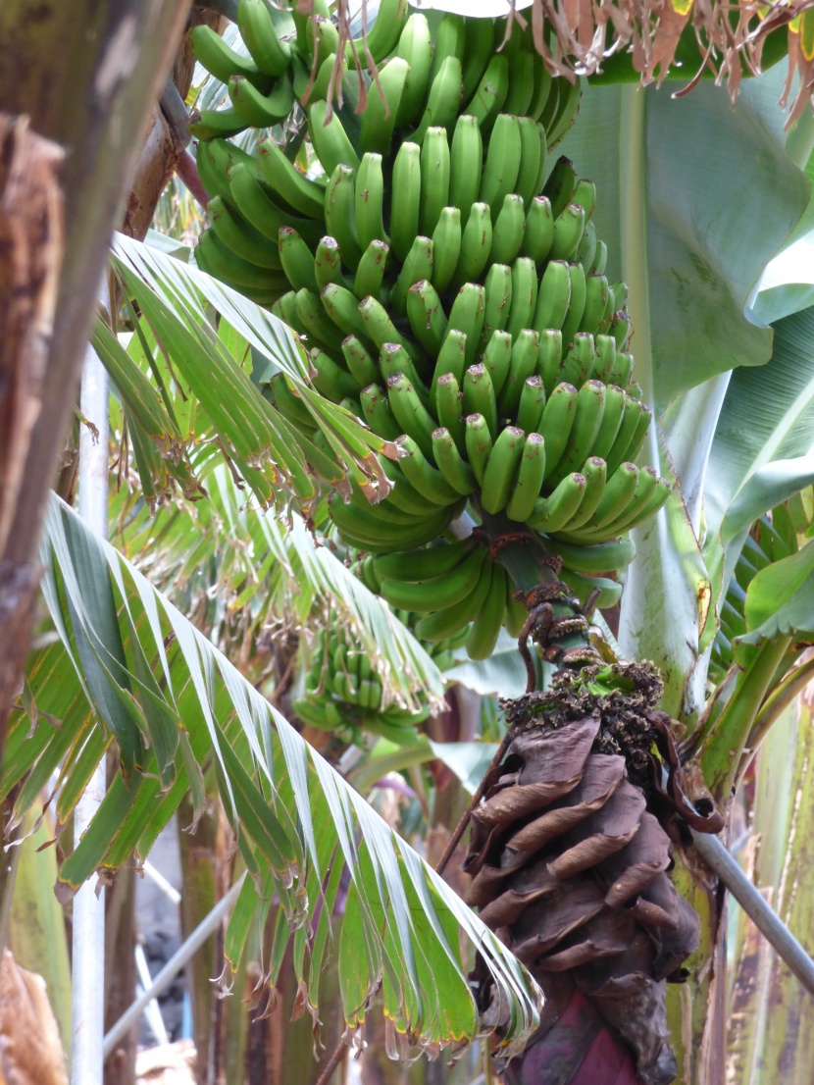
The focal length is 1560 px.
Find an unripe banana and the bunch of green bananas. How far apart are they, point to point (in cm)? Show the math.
Unripe banana: pixel (343, 214), depth ≈ 168.5 cm
Bunch of green bananas: pixel (446, 293), depth ≈ 172.8 cm
Gap across the image ≈ 13.7 cm
Depth gap = 172.8 - 168.5 = 4.3 cm
Total distance = √(gap across the image² + depth gap²) = √(13.7² + 4.3²) = 14.4 cm
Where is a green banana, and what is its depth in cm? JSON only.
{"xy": [405, 198], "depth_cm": 168.3}
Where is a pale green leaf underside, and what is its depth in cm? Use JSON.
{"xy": [255, 798], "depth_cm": 151.5}
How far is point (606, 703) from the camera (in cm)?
160.0
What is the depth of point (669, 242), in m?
2.001
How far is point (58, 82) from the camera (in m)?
0.795
